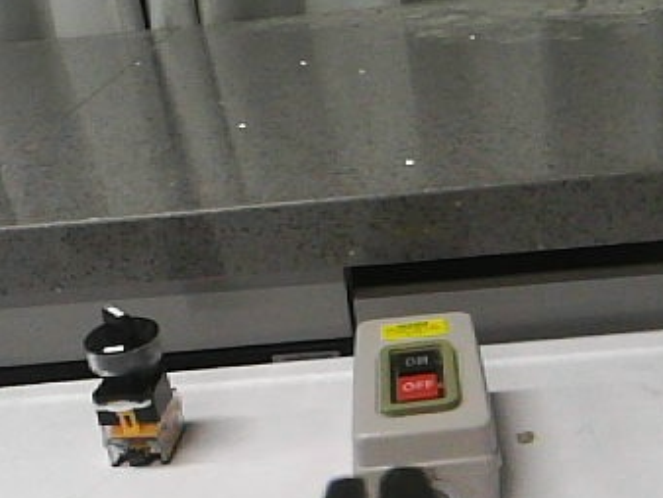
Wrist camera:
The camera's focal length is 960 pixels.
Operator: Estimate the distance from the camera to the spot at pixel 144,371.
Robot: 45.0 cm
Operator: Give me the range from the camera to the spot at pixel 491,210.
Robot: 49.3 cm
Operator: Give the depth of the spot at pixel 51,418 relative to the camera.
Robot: 51.6 cm
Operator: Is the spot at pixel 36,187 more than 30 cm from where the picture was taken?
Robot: Yep
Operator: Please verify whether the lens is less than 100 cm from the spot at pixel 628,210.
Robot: Yep
